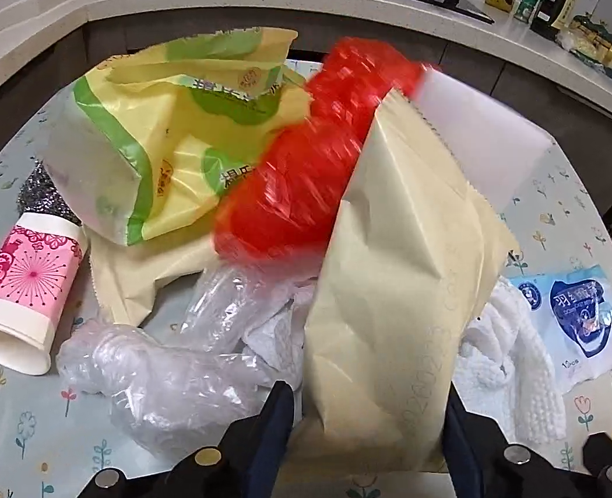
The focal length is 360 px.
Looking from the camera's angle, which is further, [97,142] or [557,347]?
[557,347]

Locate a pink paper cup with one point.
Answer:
(21,293)

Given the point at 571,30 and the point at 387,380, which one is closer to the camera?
the point at 387,380

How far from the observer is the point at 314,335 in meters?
0.11

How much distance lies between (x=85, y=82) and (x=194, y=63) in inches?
2.09

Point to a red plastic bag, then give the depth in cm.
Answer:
(300, 177), 13.0 cm

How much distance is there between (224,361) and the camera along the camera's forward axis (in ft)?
0.42

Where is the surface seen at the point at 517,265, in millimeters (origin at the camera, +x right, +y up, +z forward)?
(153, -9, 230)

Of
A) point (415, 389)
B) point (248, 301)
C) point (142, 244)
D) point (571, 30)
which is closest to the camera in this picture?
point (415, 389)

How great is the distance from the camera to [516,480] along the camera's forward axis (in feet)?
0.18

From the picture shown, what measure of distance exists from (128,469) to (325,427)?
0.365ft

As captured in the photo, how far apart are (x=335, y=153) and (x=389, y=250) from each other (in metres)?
0.04

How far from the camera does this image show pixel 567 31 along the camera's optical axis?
0.62 metres

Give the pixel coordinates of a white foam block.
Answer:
(481, 131)

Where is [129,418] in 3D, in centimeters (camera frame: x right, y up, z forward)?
(-6.9, -6.0, 11.2)

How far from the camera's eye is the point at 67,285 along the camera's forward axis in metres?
0.17

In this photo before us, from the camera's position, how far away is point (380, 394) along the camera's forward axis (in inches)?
3.96

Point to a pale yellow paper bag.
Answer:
(400,276)

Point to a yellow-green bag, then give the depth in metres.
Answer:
(173,131), 0.152 metres

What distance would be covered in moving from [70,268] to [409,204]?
18.1cm

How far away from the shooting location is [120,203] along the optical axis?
15.0cm

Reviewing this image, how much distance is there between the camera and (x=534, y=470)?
5.6 centimetres
